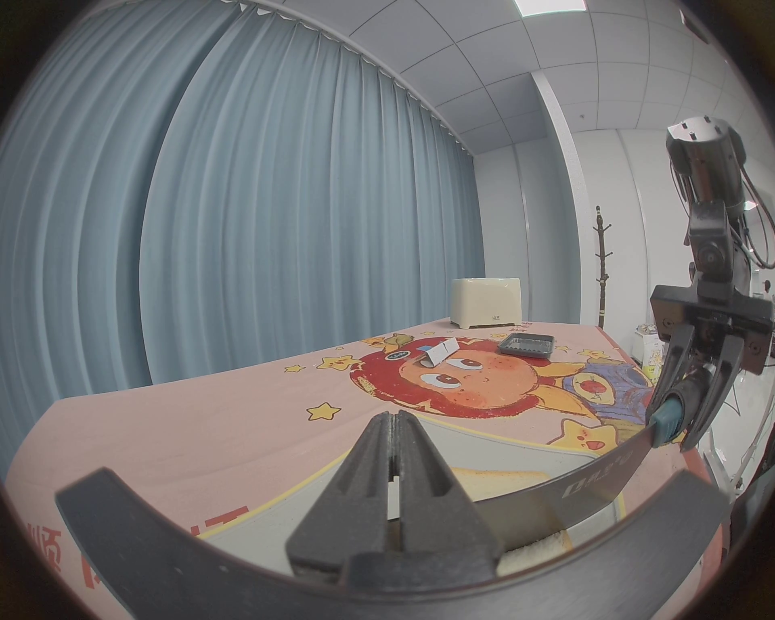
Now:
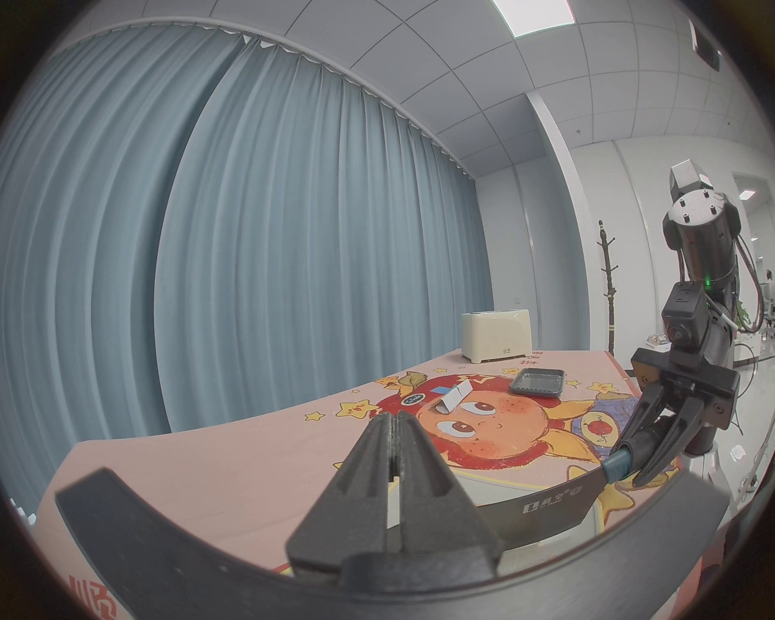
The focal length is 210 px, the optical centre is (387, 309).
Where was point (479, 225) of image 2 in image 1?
[475, 202]
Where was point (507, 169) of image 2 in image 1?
[507, 148]
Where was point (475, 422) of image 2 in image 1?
[461, 376]
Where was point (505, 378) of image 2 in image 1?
[494, 341]
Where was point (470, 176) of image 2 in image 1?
[468, 152]
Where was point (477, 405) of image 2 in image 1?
[464, 361]
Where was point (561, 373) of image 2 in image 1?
[551, 339]
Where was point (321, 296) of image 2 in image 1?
[310, 261]
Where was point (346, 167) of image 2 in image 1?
[340, 133]
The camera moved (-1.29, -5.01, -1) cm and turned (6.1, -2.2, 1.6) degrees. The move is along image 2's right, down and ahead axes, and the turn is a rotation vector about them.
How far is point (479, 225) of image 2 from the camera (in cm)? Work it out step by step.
In image 1: (475, 202)
Lens distortion: too large to triangulate
Estimated depth ≈ 263.4 cm
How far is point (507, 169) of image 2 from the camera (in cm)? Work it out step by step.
In image 1: (507, 148)
Lens distortion: too large to triangulate
Estimated depth ≈ 242.5 cm
